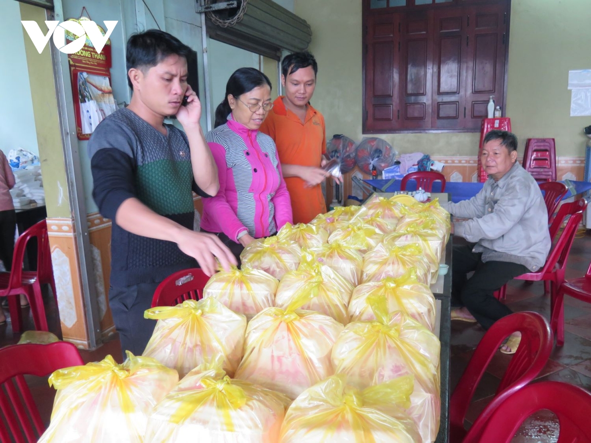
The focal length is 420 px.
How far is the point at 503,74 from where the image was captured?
18.2ft

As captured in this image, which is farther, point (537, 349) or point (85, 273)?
point (85, 273)

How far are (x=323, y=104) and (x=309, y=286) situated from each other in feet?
18.9

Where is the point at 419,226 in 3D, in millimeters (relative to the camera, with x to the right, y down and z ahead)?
(470, 18, 1608)

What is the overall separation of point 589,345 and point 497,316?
0.65 metres

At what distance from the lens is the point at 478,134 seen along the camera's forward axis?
18.8 feet

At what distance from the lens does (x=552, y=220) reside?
3727 mm

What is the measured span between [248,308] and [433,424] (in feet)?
1.56

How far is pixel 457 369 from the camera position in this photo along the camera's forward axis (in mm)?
2404

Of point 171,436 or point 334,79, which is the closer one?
point 171,436

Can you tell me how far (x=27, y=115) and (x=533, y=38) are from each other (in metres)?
6.33

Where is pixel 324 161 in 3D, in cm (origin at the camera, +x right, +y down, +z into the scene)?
(16, -34, 238)

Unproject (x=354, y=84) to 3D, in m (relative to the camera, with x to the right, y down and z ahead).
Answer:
(0.86, -1.98, 6.14)

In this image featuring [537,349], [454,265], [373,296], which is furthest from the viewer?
[454,265]

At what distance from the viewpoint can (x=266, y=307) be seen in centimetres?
98

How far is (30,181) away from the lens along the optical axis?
4.01m

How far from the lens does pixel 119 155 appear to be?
3.82ft

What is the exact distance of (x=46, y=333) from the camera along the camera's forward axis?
272 centimetres

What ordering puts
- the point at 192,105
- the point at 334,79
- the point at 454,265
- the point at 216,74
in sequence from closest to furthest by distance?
the point at 192,105 < the point at 454,265 < the point at 216,74 < the point at 334,79

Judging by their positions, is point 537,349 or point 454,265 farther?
point 454,265

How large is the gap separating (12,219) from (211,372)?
3.66 meters

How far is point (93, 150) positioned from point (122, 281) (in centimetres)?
39

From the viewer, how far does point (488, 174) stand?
281 centimetres
